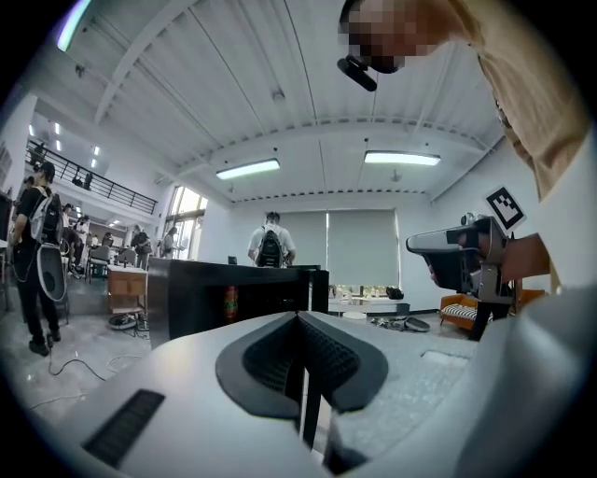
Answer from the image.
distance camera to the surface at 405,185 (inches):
109.1
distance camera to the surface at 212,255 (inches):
152.3
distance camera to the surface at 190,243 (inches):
168.8
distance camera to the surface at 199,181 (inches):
109.1
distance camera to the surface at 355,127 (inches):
58.2
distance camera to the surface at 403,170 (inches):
89.3
